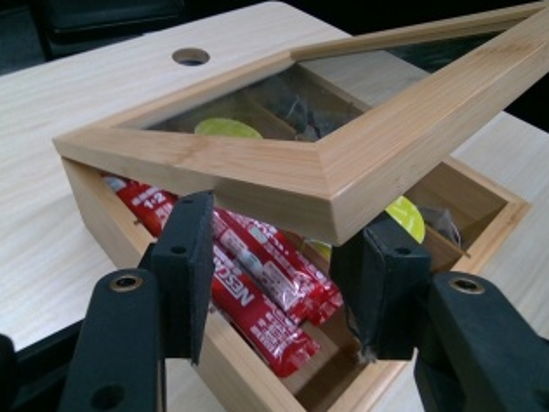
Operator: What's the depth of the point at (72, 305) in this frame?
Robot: 0.249 m
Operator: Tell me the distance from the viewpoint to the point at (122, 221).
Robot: 0.211 m
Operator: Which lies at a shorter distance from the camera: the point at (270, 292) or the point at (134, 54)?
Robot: The point at (270, 292)
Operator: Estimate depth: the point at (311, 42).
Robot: 0.560 m
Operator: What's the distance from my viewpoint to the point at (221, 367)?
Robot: 0.185 m
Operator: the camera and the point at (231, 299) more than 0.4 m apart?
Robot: No
